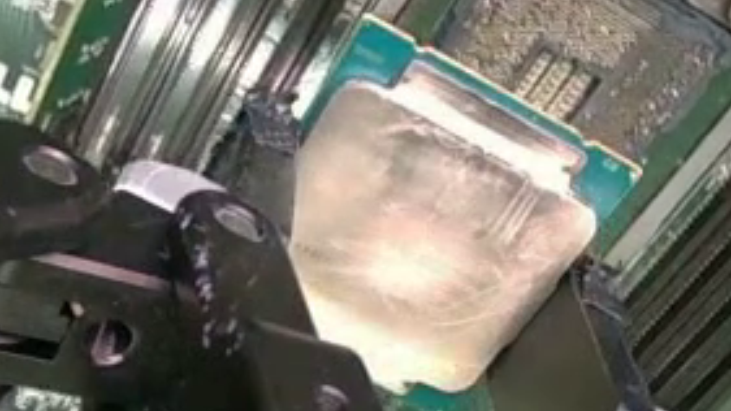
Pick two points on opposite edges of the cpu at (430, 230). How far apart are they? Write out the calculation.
Real size ≈ 4.1 cm
Endpoints: (298, 155), (547, 296)
Size in the image = sqrt((547 - 298)^2 + (296 - 155)^2) = 286 px
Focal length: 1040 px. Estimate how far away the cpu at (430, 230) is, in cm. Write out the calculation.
Distance from the camera = focal length * real size / size in the image = 1040 * 4.1 / 286 = 14.9 cm
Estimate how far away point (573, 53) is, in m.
0.194
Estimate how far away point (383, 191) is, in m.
0.140
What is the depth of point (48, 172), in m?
0.103
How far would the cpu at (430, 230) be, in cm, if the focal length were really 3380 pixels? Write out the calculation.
Distance from the camera = focal length * real size / size in the image = 3380 * 4.1 / 286 = 48.5 cm
